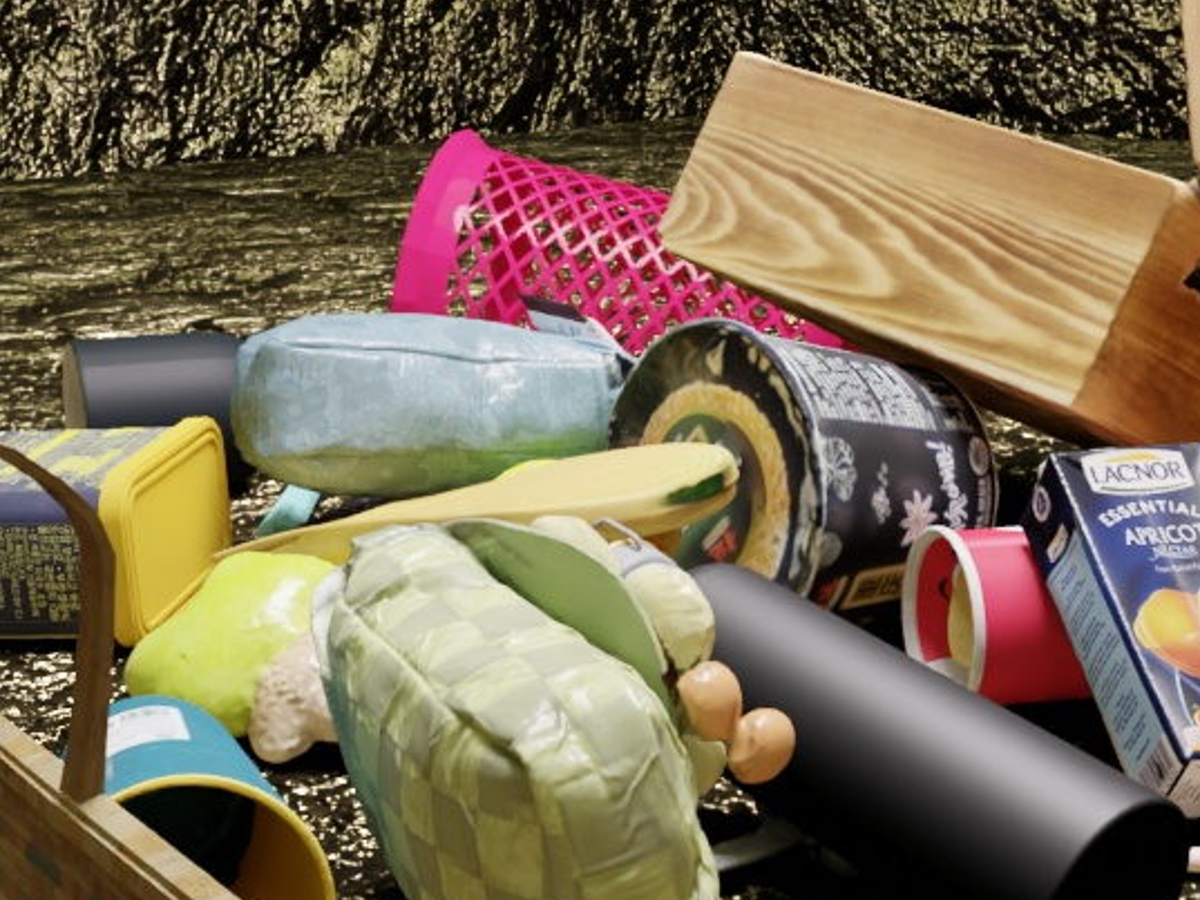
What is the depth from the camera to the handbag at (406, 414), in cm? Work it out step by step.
Opposite edges: (232, 404), (616, 404)
Actual size parallel to the image plane ≈ 17.7 cm
Size in the image = 616 − 232 = 384 px
Focal length ≈ 2050 px
Distance = focal length × actual size ÷ size in the image = 2050 × 17.7 ÷ 384 = 94.5 cm
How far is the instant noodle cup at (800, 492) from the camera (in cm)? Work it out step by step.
Opposite edges: (615, 403), (991, 524)
Actual size parallel to the image plane ≈ 15.8 cm
Size in the image = √((991 − 615)² + (524 − 403)²) = 395 px
Distance = focal length × actual size ÷ size in the image = 2050 × 15.8 ÷ 395 = 82.0 cm
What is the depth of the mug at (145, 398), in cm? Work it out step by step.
Opposite edges: (64, 413), (232, 413)
Actual size parallel to the image plane ≈ 9.1 cm
Size in the image = 232 − 64 = 168 px
Distance = focal length × actual size ÷ size in the image = 2050 × 9.1 ÷ 168 = 111.0 cm
